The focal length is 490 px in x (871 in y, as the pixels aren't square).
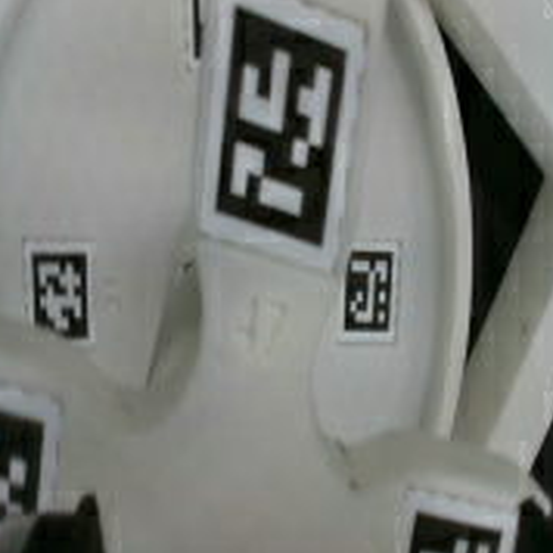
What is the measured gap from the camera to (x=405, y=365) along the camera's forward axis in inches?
8.57

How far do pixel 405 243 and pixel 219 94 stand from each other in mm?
143

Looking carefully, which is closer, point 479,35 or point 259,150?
point 259,150

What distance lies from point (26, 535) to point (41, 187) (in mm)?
136

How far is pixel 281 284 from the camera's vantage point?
0.296ft

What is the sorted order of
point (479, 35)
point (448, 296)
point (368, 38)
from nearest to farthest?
point (368, 38) < point (479, 35) < point (448, 296)

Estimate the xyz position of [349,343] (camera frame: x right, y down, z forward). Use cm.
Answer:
(3.2, 1.6, 21.4)

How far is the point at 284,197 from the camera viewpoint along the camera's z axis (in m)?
0.088

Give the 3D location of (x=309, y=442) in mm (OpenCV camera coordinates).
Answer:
(6, 18, 96)

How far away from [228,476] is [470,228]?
0.469ft

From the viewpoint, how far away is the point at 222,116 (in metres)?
0.085

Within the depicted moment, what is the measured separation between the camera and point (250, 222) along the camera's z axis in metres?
0.088

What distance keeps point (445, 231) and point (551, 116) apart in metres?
0.045

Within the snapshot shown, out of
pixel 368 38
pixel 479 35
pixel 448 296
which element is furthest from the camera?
pixel 448 296

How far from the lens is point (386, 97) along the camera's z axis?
0.203 m

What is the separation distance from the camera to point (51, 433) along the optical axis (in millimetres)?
86

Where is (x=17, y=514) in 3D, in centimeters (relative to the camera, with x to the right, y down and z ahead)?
(-4.6, 2.4, 8.7)

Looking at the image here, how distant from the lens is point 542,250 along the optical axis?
21.0 cm

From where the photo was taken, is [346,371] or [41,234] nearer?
[41,234]

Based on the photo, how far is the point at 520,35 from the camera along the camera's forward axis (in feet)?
0.595

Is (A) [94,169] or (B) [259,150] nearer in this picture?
(B) [259,150]

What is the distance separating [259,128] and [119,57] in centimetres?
12.1

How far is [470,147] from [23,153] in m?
0.181
